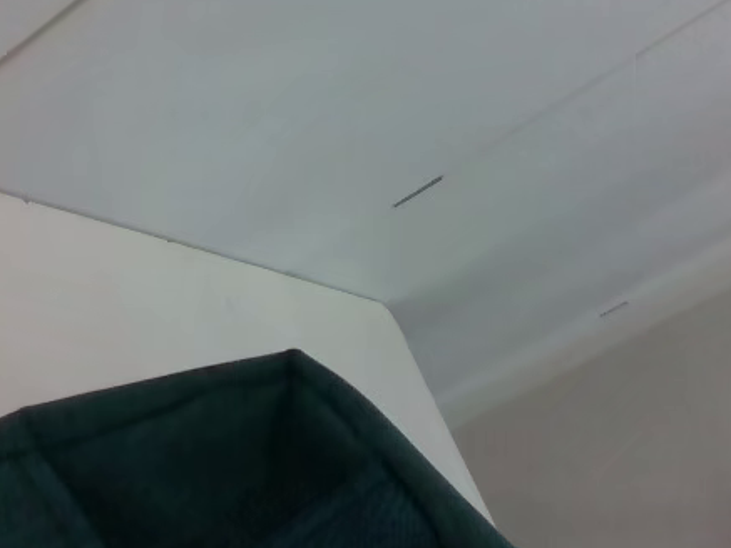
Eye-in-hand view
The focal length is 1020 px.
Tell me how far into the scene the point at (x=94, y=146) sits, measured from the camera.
20.3 in, roughly.
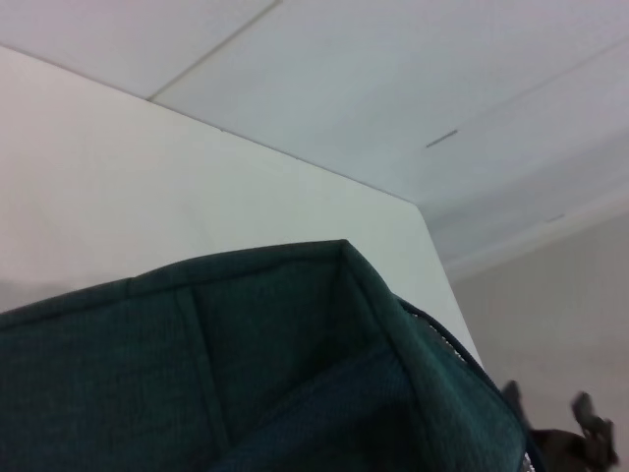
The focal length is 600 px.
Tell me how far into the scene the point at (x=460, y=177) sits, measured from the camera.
35.4 in, roughly.
